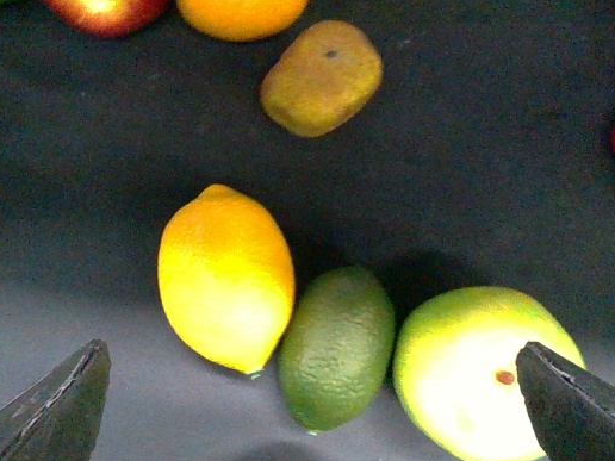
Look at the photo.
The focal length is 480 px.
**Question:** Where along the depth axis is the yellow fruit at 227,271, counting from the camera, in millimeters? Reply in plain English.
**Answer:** As far as I can tell, the yellow fruit at 227,271 is 204 millimeters from the camera.

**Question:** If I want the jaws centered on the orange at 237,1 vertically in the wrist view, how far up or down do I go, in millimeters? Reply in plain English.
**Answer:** From the hand camera's perspective, the orange at 237,1 is offset from the gripper centerline by 59 millimeters up.

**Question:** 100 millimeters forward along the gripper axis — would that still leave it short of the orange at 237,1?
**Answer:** yes

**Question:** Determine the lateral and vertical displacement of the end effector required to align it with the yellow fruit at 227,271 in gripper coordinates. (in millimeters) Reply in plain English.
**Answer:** Aligning the claw with the yellow fruit at 227,271 in the gripper's frame takes 27 millimeters left and 40 millimeters down.

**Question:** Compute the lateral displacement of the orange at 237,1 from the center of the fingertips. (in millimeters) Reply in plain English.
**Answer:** I need to move sideways to line up with the orange at 237,1, and the move is 27 millimeters left.

